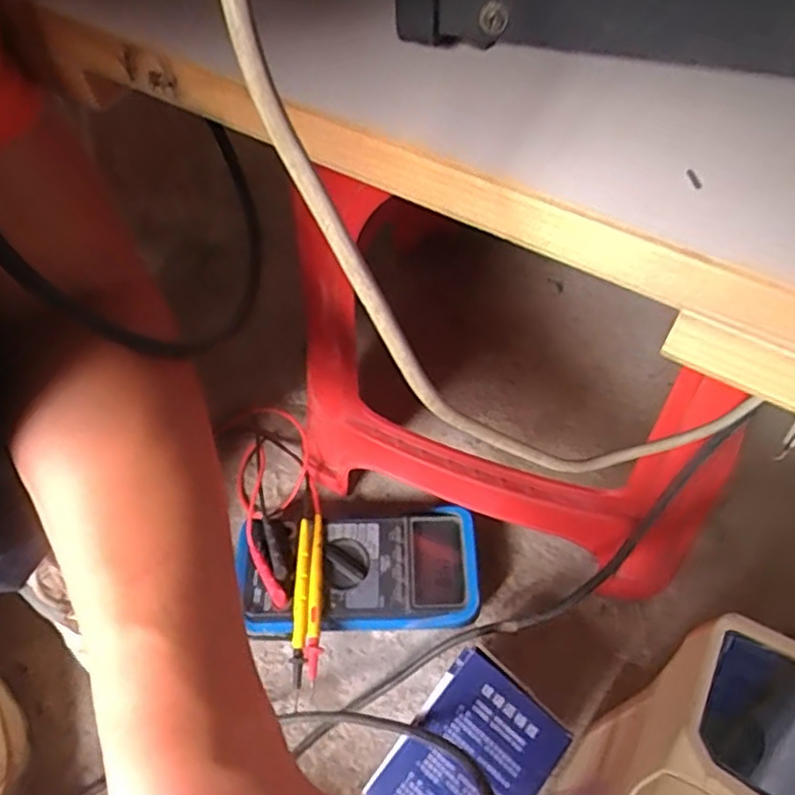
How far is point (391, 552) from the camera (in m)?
0.506
